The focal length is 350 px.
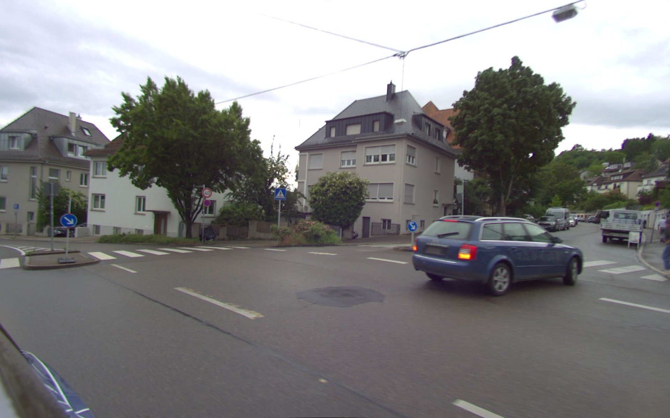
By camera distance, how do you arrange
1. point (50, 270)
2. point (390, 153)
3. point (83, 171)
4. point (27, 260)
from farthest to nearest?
point (83, 171)
point (390, 153)
point (27, 260)
point (50, 270)

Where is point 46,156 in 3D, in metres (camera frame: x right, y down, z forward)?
(-28.55, -4.98, 35.08)

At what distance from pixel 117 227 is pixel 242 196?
1182cm

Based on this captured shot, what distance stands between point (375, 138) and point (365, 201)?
19.9 ft

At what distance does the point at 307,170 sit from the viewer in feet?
115

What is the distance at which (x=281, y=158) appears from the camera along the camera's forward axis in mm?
28270

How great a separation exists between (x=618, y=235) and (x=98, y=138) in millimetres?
54316

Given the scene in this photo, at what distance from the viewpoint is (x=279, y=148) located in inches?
1148

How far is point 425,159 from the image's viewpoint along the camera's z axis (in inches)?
1192

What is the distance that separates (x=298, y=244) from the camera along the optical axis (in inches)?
709

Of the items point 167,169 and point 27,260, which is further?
point 167,169

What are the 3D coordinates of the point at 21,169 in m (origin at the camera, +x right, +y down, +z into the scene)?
(-30.99, -3.74, 35.00)

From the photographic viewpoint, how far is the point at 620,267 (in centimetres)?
1148

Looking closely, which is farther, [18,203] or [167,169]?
[18,203]

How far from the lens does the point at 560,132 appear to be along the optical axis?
2831 cm

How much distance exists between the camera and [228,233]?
90.0ft

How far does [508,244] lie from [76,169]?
44.7 metres

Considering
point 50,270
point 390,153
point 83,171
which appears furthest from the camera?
point 83,171

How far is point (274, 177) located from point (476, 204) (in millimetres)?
20580

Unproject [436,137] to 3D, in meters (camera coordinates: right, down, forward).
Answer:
(10.19, -6.57, 33.33)

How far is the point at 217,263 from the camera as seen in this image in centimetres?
1074

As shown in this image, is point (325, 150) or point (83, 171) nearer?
point (325, 150)

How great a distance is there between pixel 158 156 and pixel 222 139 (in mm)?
4058
